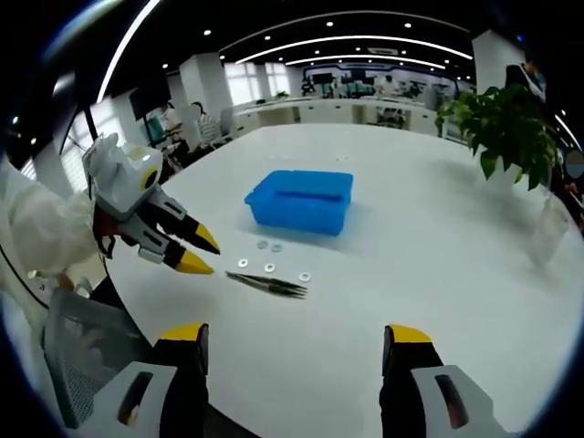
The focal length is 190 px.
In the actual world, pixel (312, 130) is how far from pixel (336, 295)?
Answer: 834 millimetres
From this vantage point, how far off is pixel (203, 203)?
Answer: 449 millimetres
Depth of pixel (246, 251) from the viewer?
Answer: 299 millimetres
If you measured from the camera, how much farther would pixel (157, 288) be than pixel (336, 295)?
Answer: 39 millimetres
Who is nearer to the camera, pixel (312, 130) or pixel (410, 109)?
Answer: pixel (312, 130)
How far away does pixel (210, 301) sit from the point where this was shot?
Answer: 237 millimetres
